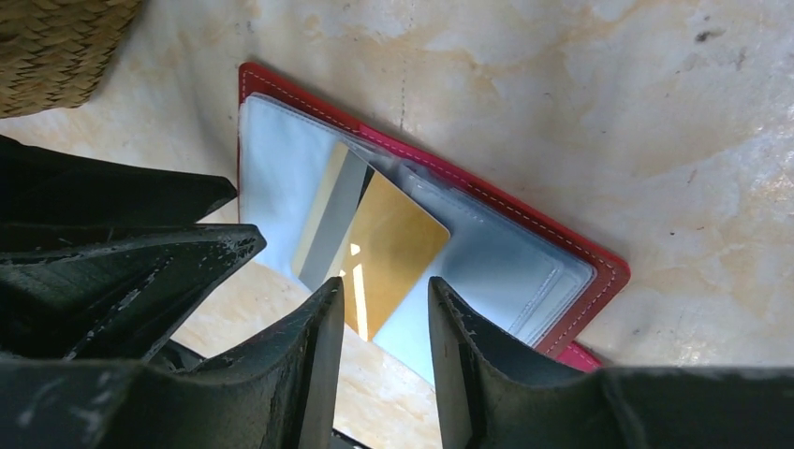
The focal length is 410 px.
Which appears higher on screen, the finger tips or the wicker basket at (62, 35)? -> the wicker basket at (62, 35)
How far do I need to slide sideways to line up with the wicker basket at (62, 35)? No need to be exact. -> 0.13 metres to the left
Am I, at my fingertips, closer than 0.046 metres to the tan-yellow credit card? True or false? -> true
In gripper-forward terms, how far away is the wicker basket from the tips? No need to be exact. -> 0.08 metres
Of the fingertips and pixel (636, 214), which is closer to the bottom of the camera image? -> the fingertips
